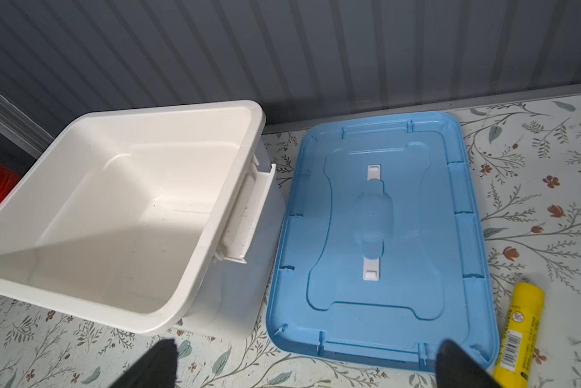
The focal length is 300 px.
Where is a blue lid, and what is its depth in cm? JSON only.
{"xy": [382, 281], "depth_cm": 35.2}
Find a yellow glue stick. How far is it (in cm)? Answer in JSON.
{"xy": [528, 298], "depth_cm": 28.5}
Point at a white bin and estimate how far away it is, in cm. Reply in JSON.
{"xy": [132, 234], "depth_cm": 51.4}
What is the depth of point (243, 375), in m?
0.34
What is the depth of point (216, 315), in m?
0.28
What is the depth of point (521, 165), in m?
0.39
